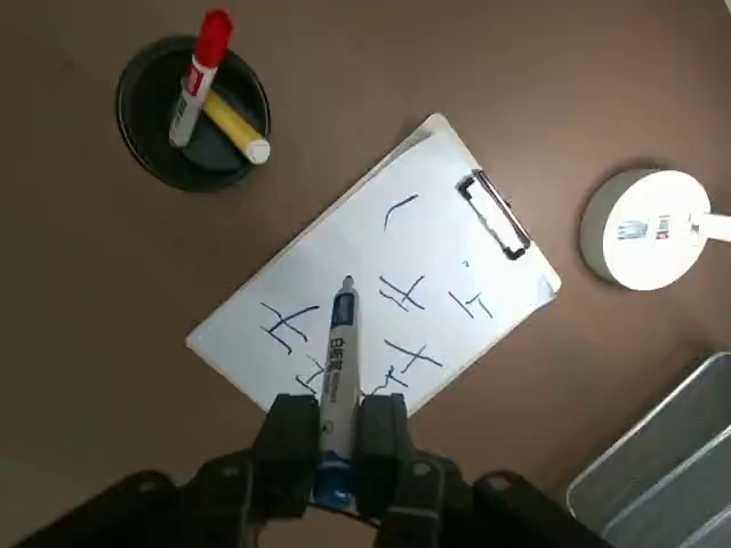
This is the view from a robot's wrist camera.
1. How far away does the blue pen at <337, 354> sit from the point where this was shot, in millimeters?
I'd estimate 166mm.
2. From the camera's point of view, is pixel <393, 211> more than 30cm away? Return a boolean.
True
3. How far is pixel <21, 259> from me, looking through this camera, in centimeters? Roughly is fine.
Somewhere near 36cm.
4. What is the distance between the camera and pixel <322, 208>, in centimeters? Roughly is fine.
Pixel <322, 208> sits about 39cm away.
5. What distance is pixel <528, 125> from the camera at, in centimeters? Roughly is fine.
Roughly 40cm.
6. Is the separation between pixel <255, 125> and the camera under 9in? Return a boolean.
False
